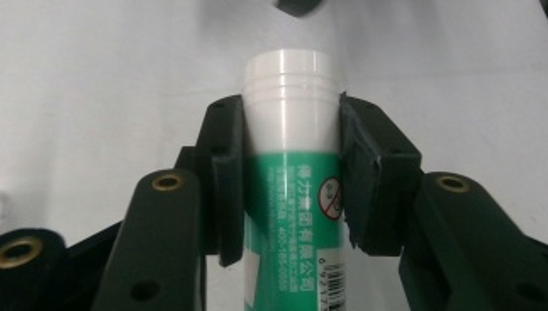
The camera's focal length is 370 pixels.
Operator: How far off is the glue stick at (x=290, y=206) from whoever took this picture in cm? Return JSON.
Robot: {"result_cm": 7.6}
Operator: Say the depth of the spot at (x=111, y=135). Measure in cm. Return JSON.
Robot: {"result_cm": 18.2}
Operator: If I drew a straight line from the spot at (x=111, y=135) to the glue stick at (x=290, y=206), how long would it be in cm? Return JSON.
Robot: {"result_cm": 13.8}
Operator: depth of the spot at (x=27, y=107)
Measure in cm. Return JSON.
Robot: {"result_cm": 19.1}
